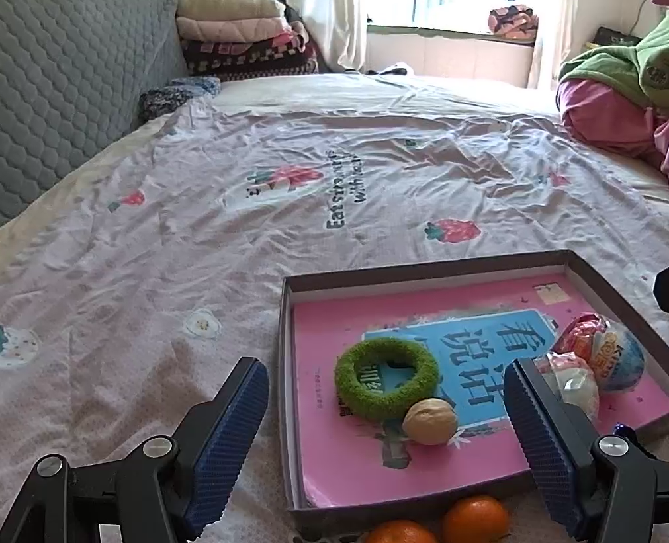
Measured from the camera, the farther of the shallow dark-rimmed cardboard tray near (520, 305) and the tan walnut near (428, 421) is the shallow dark-rimmed cardboard tray.
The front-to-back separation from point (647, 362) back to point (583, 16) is 196.5 cm.
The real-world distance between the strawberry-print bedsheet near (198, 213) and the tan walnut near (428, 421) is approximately 40.8 cm.
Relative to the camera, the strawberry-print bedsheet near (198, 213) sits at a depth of 52.2 cm.
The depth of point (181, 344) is 31.8 cm.
